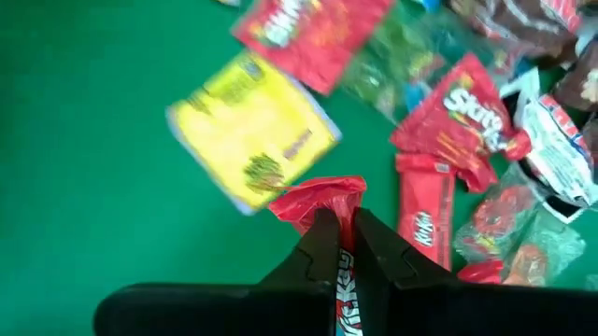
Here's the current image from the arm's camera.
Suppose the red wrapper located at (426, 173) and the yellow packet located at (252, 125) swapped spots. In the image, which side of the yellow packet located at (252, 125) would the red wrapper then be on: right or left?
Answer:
left
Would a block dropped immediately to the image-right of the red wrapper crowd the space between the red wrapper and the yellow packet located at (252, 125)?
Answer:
no
